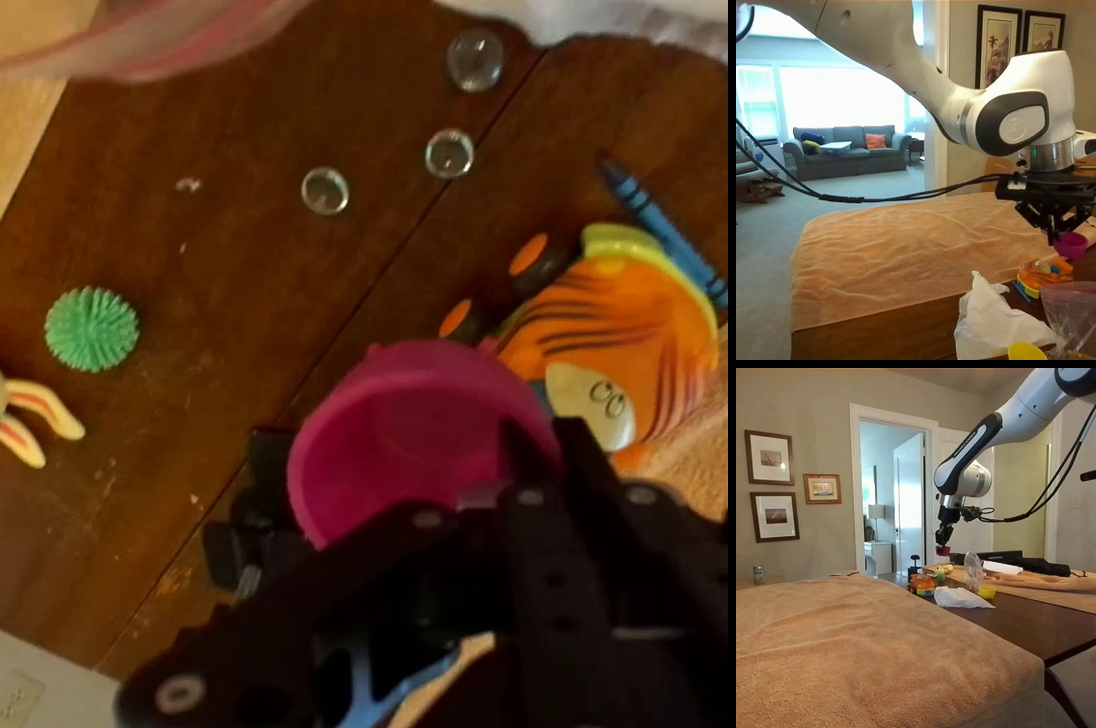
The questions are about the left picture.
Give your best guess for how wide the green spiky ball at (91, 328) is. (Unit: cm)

It measures about 3.9 cm.

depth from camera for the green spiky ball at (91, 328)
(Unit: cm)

The depth is 33.9 cm.

